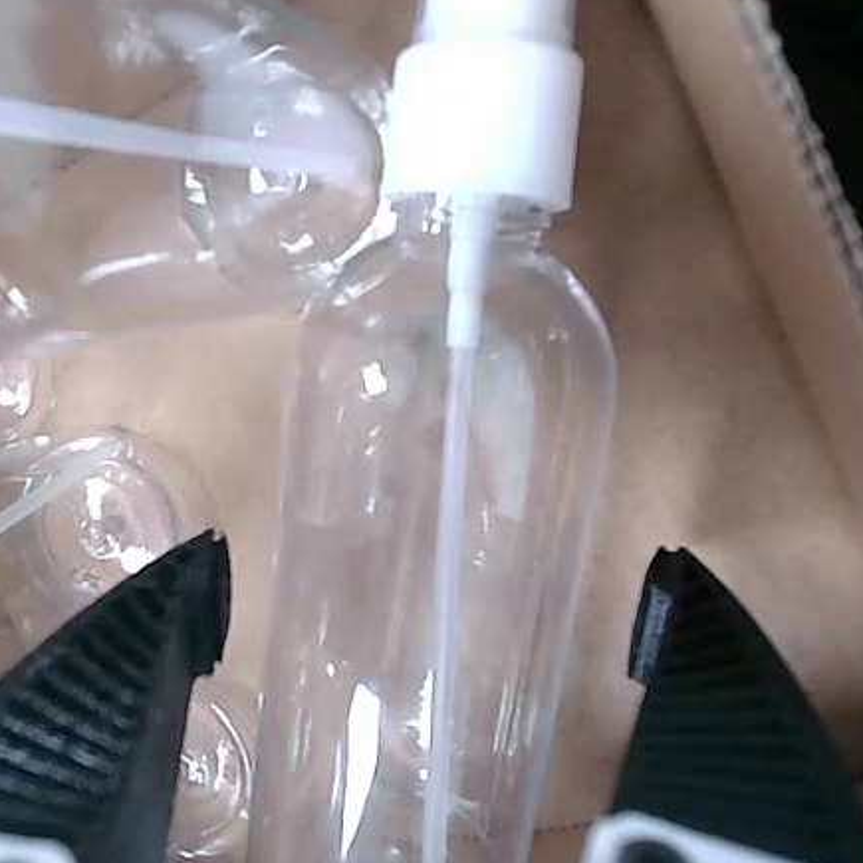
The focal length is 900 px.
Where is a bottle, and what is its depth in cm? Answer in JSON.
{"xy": [375, 623], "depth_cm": 15.0}
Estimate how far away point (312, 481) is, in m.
0.150
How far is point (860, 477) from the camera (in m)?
0.111
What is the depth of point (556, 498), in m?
0.135
